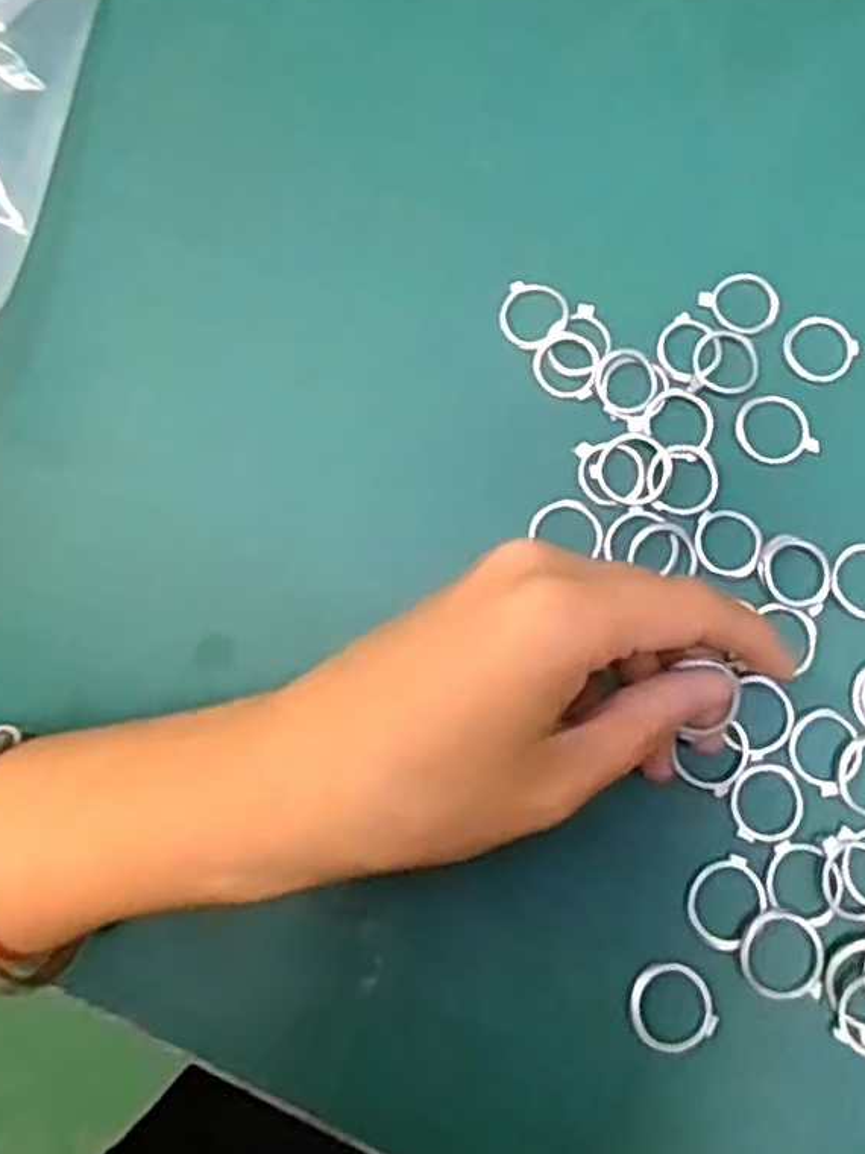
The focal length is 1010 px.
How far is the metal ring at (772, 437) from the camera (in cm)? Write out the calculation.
Edges: (735, 438), (816, 439)
Real size ≈ 2.5 cm
Size in the image = √((816 - 735)² + (439 - 438)²) = 81 px
Depth = focal length × real size / size in the image = 1010 × 2.5 / 81 = 31.2 cm
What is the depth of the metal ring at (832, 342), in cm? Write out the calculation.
Edges: (781, 348), (859, 348)
Real size ≈ 2.5 cm
Size in the image = 859 - 781 = 78 px
Depth = focal length × real size / size in the image = 1010 × 2.5 / 78 = 32.4 cm
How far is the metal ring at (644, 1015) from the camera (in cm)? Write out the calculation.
Edges: (673, 961), (673, 1055)
Real size ≈ 2.5 cm
Size in the image = 1055 - 961 = 94 px
Depth = focal length × real size / size in the image = 1010 × 2.5 / 94 = 26.9 cm
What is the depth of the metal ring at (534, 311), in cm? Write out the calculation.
Edges: (497, 315), (570, 315)
Real size ≈ 2.3 cm
Size in the image = 570 - 497 = 73 px
Depth = focal length × real size / size in the image = 1010 × 2.3 / 73 = 31.8 cm
